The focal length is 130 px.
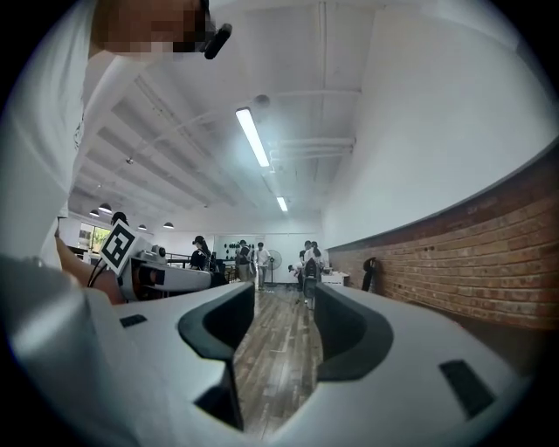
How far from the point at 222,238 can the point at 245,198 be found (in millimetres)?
2041

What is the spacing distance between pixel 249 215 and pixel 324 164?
368.1 cm

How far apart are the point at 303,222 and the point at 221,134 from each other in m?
4.07

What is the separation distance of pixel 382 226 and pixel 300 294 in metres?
3.30

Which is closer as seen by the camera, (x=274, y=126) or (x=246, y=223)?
(x=274, y=126)

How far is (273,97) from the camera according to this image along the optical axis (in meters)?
1.39

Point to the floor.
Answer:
(274, 348)

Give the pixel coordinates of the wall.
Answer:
(453, 271)

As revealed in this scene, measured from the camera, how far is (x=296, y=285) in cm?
456.1

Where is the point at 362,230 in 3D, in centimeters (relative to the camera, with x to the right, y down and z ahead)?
(109.5, 17.4, 168.0)

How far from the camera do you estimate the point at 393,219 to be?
3.307 ft

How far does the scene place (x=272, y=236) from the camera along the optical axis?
519.2cm

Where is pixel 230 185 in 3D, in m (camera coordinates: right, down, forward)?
(-1.710, -1.038, 3.877)

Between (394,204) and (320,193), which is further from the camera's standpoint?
(320,193)

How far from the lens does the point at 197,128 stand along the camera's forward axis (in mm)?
1853

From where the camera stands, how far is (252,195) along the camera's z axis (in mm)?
4468

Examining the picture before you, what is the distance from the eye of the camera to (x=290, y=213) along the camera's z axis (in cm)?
529.4

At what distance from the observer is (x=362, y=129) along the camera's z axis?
4.432ft

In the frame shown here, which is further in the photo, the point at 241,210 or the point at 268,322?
the point at 241,210
